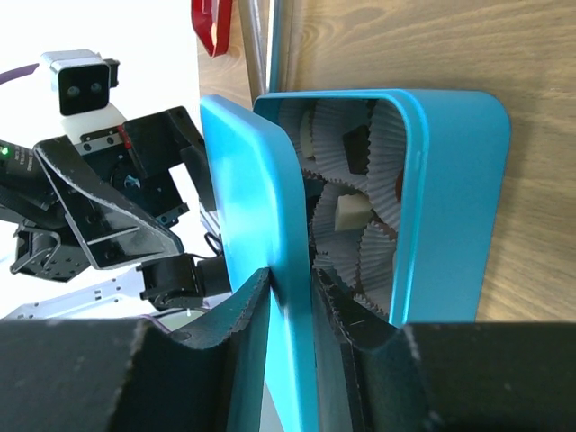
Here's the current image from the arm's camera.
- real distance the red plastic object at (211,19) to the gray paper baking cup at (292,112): 367 mm.
